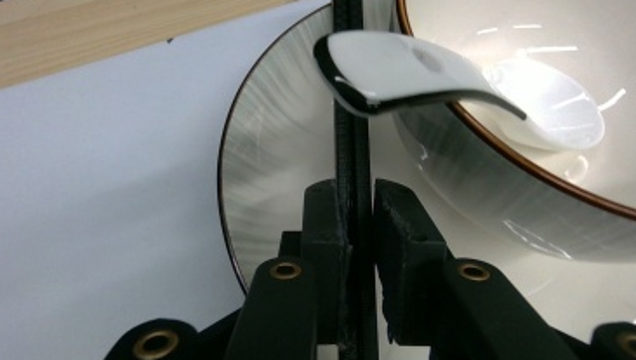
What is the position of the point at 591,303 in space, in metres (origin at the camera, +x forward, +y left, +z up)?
(0.125, -0.093, -0.042)

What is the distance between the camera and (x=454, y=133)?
0.080m

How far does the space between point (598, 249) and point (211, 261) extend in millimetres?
118

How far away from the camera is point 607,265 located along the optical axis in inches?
5.14

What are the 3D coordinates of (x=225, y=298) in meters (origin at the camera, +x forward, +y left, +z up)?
(0.133, 0.033, -0.042)

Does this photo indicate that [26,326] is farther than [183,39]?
No

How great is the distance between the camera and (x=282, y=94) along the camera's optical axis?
14.6 cm

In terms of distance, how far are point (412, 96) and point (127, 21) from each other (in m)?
0.217

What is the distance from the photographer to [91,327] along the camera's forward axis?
0.422ft

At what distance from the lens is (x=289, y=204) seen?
13.7cm

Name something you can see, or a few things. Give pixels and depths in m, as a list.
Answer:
- white spoon (442, 75): 0.067 m
- thin black stick (351, 143): 0.098 m

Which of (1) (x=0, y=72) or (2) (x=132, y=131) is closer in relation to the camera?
(2) (x=132, y=131)

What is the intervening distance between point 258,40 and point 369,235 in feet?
0.436

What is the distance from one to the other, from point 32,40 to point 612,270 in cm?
29.5

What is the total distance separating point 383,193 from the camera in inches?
3.67

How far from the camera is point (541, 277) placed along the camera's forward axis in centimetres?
12.9

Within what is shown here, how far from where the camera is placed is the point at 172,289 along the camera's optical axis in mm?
134

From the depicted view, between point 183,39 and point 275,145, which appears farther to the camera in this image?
point 183,39
